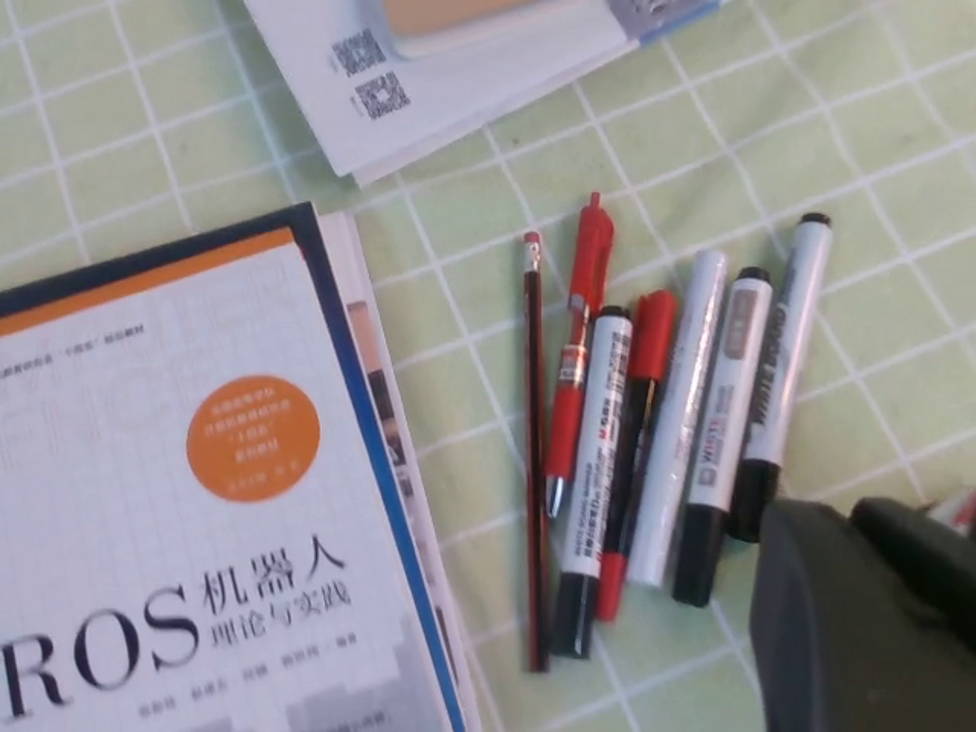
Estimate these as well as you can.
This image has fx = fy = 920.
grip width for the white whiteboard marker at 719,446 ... 1.6 cm
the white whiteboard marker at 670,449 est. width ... 1.5 cm
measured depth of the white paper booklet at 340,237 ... 41.4 cm
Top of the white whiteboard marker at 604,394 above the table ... 1.5 cm
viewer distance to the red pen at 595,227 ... 40.2 cm
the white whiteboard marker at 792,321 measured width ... 1.5 cm
